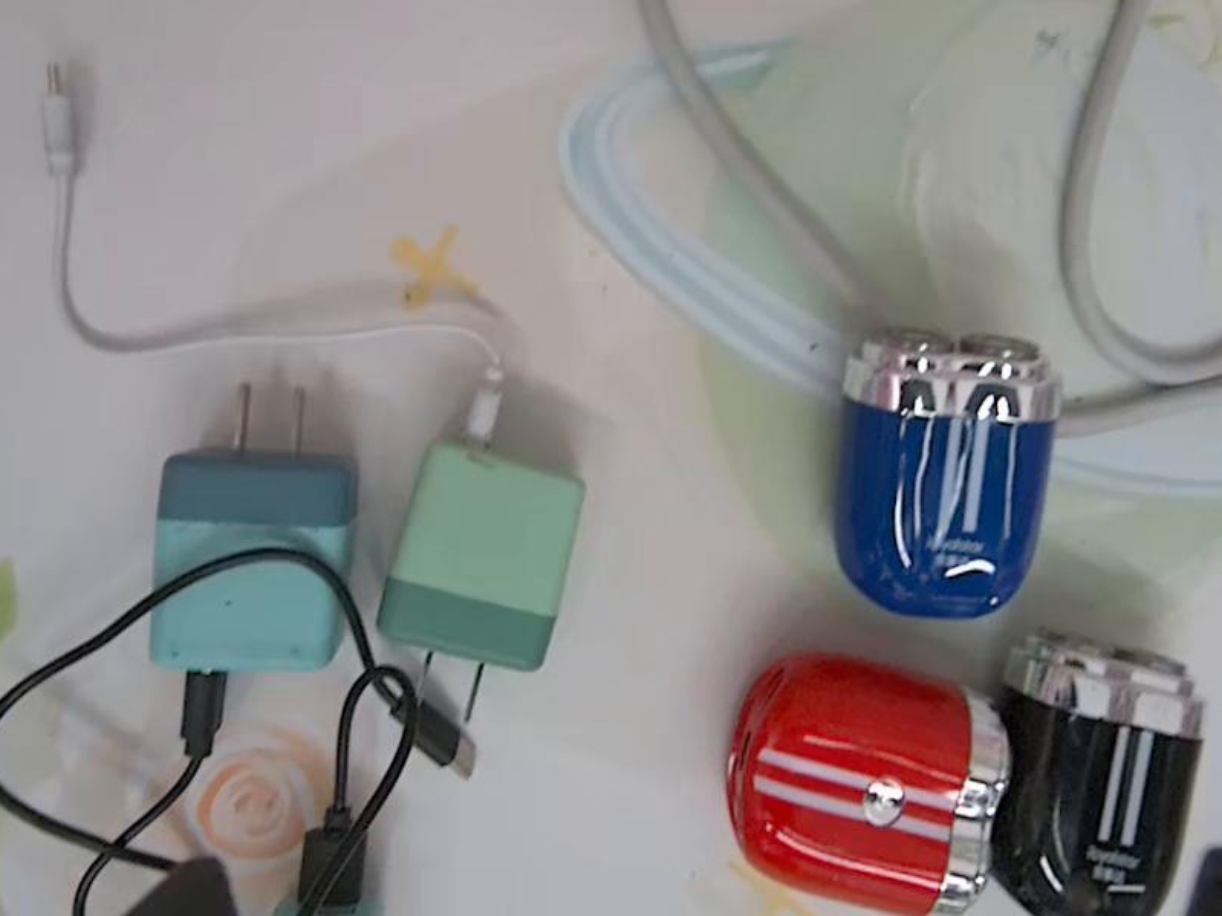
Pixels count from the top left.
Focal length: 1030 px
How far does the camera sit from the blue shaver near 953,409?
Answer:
The depth is 257 millimetres.
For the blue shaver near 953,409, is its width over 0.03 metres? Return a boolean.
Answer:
True
